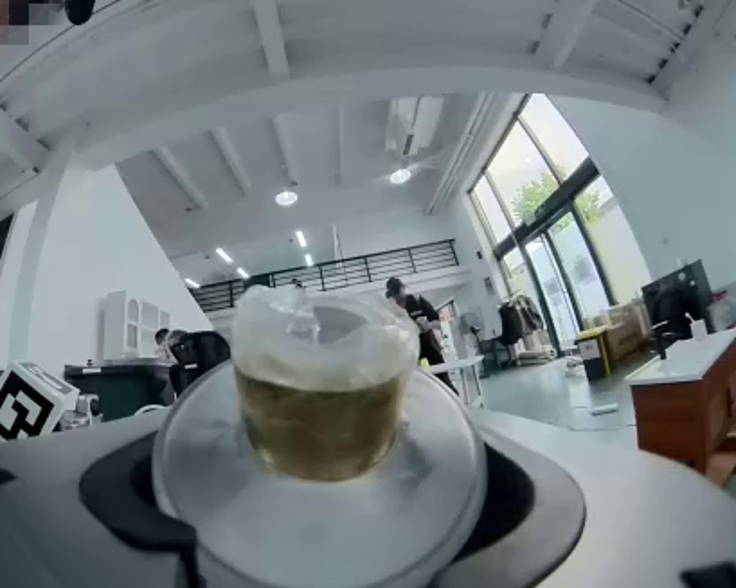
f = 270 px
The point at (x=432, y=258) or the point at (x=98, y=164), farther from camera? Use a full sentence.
Of the point at (x=432, y=258) and the point at (x=98, y=164), the more distant from the viewpoint is the point at (x=432, y=258).

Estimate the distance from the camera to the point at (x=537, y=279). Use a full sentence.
Looking through the camera, the point at (x=537, y=279) is about 5.14 m away.

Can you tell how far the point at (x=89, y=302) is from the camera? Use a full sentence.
The point at (x=89, y=302) appears at a camera distance of 1.67 m.

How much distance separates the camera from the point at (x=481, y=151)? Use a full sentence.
The picture puts the point at (x=481, y=151) at a depth of 5.40 m.

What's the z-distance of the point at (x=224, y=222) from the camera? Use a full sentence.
The point at (x=224, y=222) lies at roughly 6.51 m from the camera.

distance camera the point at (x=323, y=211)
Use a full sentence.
Measured from the camera, the point at (x=323, y=211) is 7.07 m away.

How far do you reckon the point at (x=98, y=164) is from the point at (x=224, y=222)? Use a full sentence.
The point at (x=224, y=222) lies at a distance from the point at (x=98, y=164) of about 5.88 m.

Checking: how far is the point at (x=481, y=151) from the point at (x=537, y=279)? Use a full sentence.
The 3D distance between the point at (x=481, y=151) and the point at (x=537, y=279) comes to 2.94 m.

